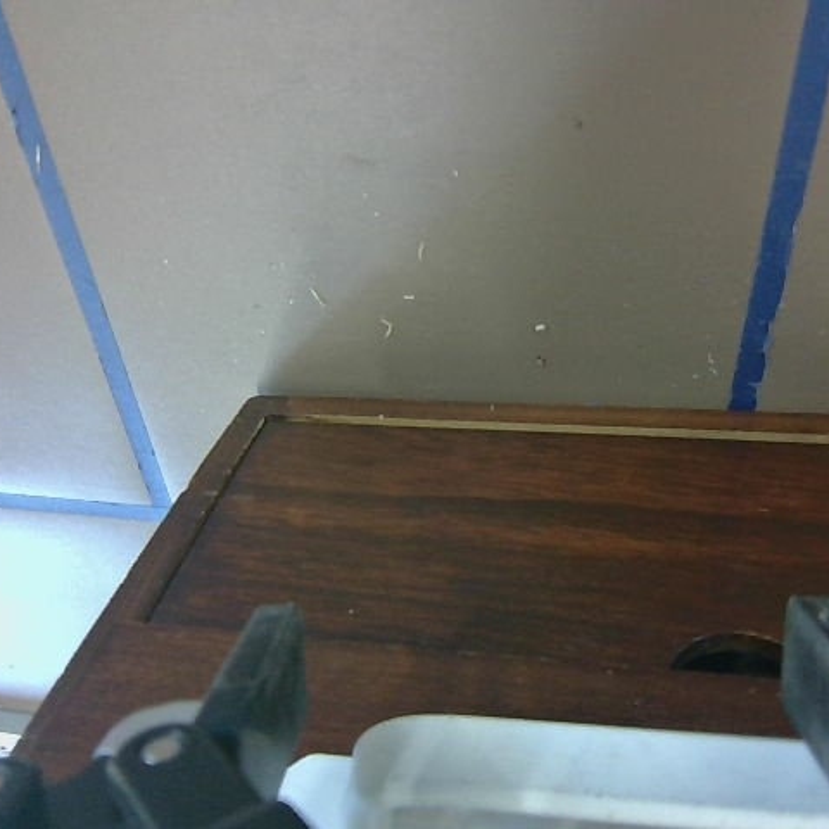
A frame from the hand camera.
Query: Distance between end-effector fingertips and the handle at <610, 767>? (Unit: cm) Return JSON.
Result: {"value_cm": 4.3}
